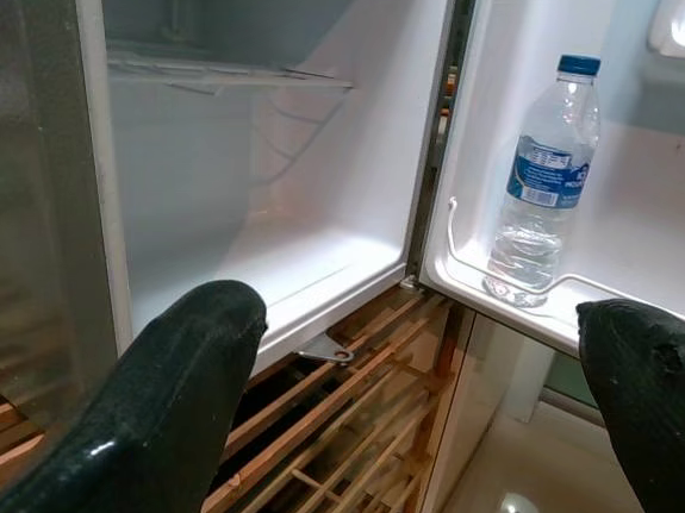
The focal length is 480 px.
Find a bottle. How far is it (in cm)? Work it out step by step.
Pixel: (556, 144)
Opposite edges: (513, 279), (585, 57)
Size in the image = sqrt((585 - 513)^2 + (279 - 57)^2) = 233 px
Actual size: about 19.3 cm
Distance = focal length * actual size / size in the image = 480 * 19.3 / 233 = 39.8 cm
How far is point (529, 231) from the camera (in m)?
0.42
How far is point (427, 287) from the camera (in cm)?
52.9
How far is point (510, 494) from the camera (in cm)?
101.7
